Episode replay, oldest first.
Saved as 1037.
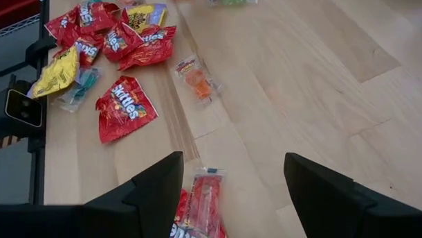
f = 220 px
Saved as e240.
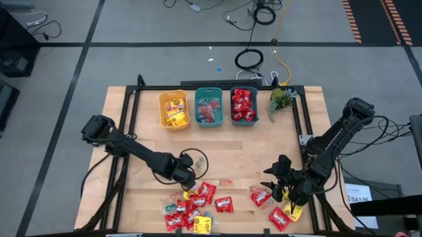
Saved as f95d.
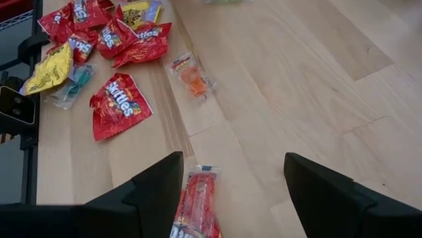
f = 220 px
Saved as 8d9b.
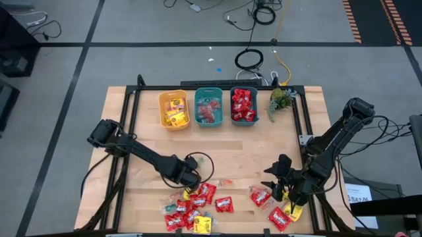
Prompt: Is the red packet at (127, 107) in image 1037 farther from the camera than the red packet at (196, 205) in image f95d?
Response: Yes.

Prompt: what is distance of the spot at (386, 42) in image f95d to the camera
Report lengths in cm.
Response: 24.9 centimeters.

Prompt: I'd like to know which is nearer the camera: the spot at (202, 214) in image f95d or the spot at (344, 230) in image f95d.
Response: The spot at (344, 230) in image f95d.

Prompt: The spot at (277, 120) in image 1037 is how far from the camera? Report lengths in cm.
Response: 23.5 centimeters.

